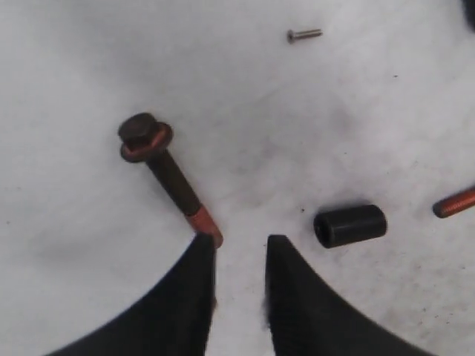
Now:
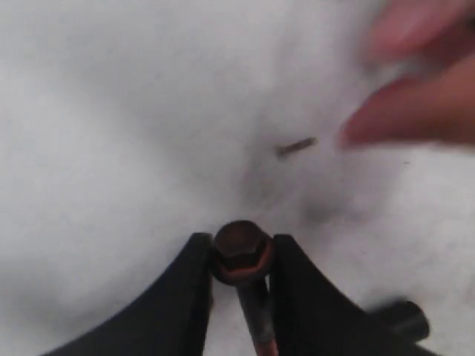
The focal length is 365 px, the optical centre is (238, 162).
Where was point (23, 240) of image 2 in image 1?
[62, 66]
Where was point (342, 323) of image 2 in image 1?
on the gripper
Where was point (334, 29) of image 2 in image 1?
out of view
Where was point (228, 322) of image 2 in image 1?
[228, 188]
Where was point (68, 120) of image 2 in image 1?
out of view
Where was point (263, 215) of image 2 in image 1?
[280, 97]
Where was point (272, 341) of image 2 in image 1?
moved
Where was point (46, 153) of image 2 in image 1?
out of view
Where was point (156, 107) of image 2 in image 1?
out of view
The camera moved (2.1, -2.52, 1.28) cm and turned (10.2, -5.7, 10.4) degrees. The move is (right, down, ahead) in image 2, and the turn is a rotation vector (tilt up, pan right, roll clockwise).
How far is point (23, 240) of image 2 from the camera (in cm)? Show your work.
Same point in image 1: (62, 66)
Lens distortion: small
With the camera's turn undone = (62, 66) rotated by (-10.2, 5.7, -10.4) degrees = (100, 163)
Disparity in x = 100 − 23 = 77 px
Pixels from centre = 100 − 238 = -138 px
Depth = (focal length × move right − pixels from centre × move ahead) ÷ disparity = (365 × 2.1 − (-138) × 1.28) ÷ 77 = (766.5 − (-176.64)) ÷ 77 = 943.14 ÷ 77 = 12.2 cm
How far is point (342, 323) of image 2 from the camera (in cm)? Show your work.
Same point in image 1: it moves with the camera, so can't triangulate
Estimated depth ≈ 6.9 cm
